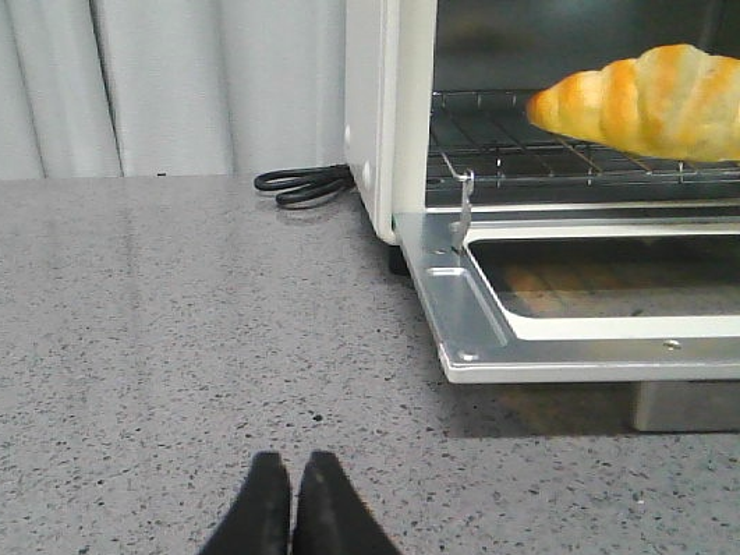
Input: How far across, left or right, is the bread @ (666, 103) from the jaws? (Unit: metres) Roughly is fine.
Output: Around 0.18 m to the right.
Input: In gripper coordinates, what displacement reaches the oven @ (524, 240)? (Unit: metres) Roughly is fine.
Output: Move the gripper 0.12 m to the right, 0.02 m down and 0.25 m forward.
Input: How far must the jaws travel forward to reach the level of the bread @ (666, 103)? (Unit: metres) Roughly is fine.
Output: Looks like 0.24 m.
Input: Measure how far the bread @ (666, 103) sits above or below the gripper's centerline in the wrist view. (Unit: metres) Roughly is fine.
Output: 0.05 m up in the wrist view.
